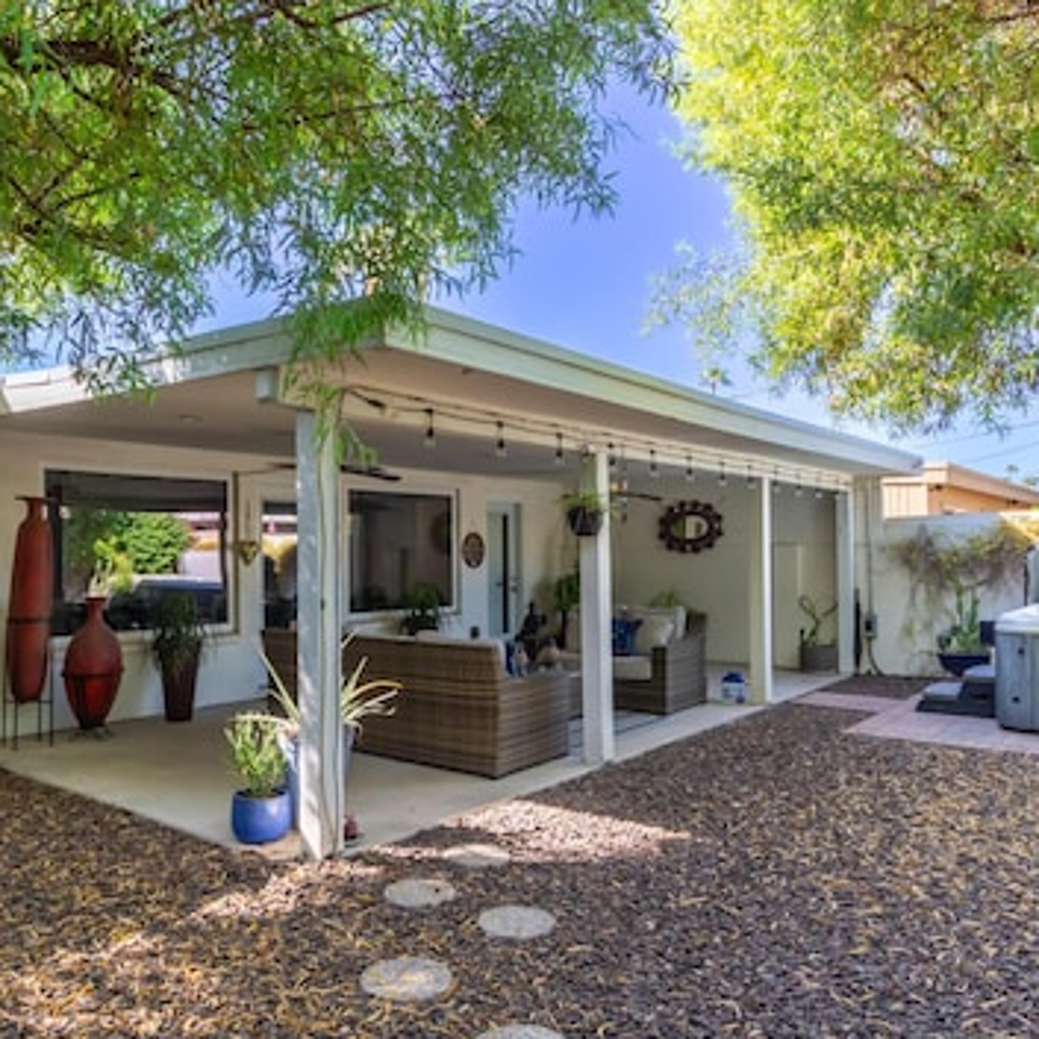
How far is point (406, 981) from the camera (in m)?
3.057
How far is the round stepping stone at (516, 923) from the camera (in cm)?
351.8
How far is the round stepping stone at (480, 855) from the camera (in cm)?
431.2
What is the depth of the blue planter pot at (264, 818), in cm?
446.9
